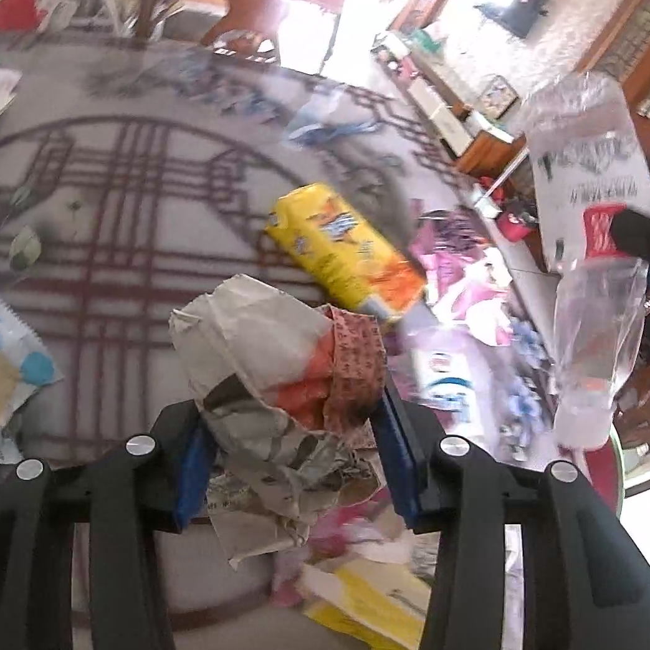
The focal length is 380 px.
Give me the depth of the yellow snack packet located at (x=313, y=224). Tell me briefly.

From the lens, the yellow snack packet located at (x=313, y=224) is about 0.299 m away.

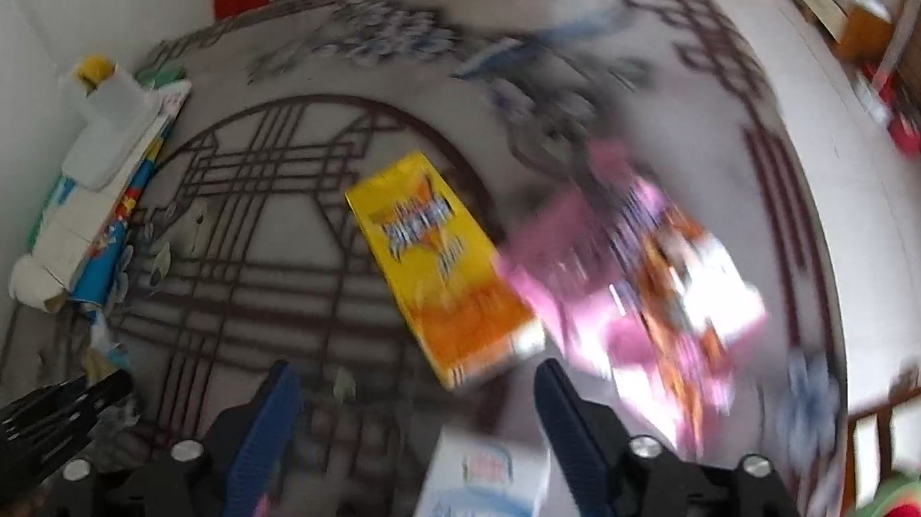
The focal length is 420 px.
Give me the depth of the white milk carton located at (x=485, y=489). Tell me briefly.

From the lens, the white milk carton located at (x=485, y=489) is about 0.158 m away.

